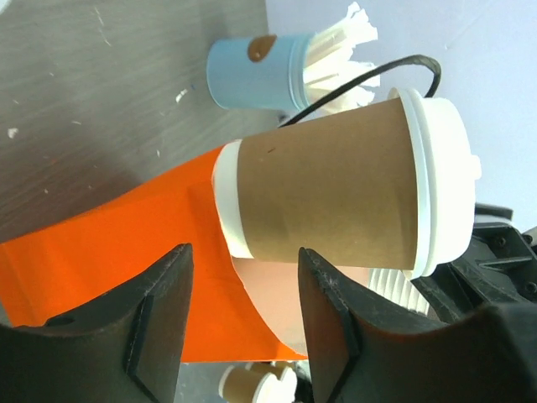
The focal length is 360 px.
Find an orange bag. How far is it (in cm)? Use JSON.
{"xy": [58, 266], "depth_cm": 25.6}
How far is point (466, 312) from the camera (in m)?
0.20
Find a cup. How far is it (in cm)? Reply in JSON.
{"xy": [256, 65], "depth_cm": 50.5}
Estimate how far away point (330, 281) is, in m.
0.10
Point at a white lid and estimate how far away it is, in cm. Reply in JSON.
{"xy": [449, 171], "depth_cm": 13.3}
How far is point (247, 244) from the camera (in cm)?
17.4
